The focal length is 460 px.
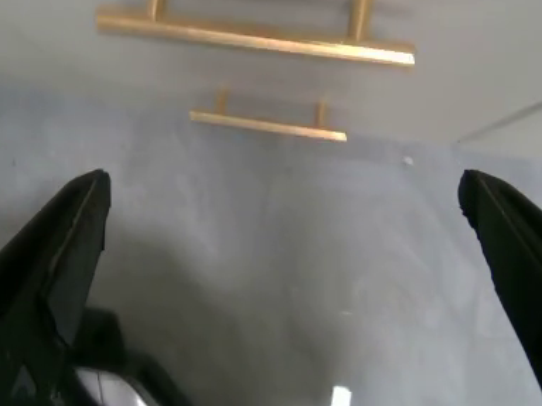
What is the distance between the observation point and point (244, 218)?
604mm

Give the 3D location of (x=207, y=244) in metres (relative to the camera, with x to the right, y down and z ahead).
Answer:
(-0.083, 0.053, 0.604)

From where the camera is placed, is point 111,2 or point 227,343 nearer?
point 111,2

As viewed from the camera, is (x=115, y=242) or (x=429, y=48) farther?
(x=115, y=242)

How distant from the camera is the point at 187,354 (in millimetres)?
607

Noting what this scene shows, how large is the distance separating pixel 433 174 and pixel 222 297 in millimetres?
315

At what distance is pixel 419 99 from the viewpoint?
36.2 cm

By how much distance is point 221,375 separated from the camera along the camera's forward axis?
60.6cm

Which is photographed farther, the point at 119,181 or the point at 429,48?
the point at 119,181

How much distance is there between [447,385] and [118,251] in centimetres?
45.0

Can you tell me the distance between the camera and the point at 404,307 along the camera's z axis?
0.59 metres

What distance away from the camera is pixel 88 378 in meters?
0.41

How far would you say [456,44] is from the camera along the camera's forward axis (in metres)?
0.26

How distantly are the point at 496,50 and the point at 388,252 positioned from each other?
14.68 inches

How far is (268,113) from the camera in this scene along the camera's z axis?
0.45m

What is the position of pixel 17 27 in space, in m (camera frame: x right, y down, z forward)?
(-0.180, -0.125, 0.319)

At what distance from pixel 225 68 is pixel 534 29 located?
0.672 feet

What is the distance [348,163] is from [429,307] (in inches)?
8.18

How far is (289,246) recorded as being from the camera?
23.65 inches

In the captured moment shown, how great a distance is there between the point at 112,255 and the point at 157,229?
0.226 feet

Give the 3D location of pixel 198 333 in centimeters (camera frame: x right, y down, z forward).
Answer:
(-9.4, 16.9, 60.5)
